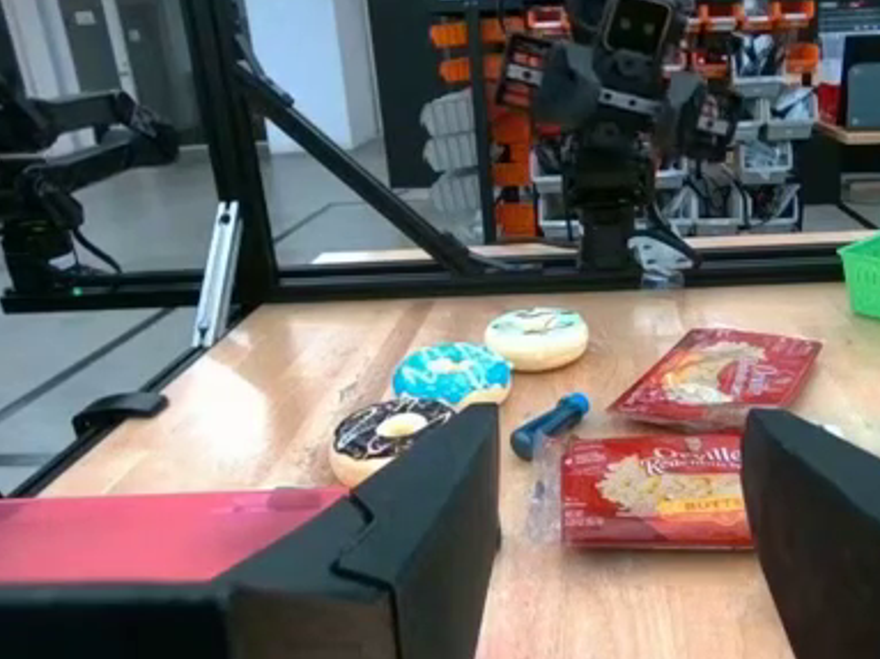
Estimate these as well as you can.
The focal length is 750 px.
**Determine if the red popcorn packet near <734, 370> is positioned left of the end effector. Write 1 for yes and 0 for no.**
0

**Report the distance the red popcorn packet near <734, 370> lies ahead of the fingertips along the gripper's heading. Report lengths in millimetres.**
About 378 mm.

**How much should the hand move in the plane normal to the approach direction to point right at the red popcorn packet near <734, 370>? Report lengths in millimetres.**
121 mm to the right / 172 mm down.

